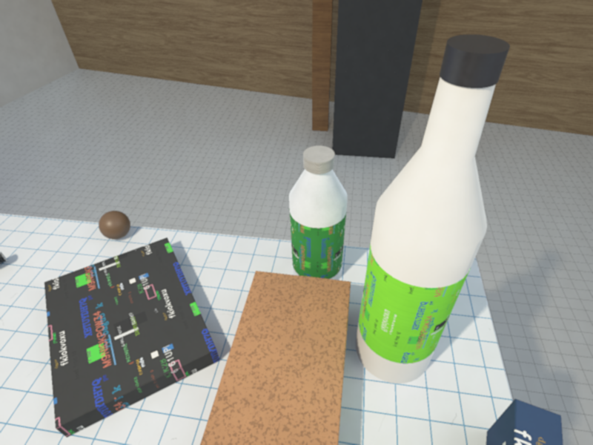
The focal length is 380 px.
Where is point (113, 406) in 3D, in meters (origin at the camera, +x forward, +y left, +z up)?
(0.345, 0.167, -0.168)

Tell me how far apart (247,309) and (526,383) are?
51.81 inches

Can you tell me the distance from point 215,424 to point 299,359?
0.286ft

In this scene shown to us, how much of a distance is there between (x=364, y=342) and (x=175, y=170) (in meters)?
2.13

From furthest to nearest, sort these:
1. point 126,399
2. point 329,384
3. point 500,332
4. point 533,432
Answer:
point 500,332
point 126,399
point 329,384
point 533,432

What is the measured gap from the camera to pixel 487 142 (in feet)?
8.00

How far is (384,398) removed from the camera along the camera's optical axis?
1.172 feet

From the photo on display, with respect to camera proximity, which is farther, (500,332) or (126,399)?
(500,332)

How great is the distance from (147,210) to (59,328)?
1726 millimetres

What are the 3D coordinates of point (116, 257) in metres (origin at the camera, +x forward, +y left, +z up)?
(0.468, 0.223, -0.044)

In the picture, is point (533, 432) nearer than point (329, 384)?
Yes

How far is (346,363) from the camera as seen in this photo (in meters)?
0.38

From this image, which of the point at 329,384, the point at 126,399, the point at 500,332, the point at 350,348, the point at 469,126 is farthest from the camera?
the point at 500,332

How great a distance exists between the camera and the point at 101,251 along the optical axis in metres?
0.51

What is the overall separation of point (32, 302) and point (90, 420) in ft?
0.62

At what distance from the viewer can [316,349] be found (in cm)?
34.8

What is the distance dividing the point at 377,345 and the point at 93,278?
33.2 cm

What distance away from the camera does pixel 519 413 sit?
27.8 centimetres

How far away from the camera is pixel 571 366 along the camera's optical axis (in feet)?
4.36

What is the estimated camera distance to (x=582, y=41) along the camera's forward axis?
2161 mm

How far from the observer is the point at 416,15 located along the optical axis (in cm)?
178.4

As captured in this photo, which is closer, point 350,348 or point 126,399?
point 126,399

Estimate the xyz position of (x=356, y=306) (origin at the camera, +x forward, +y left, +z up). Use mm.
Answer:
(434, -69, -97)
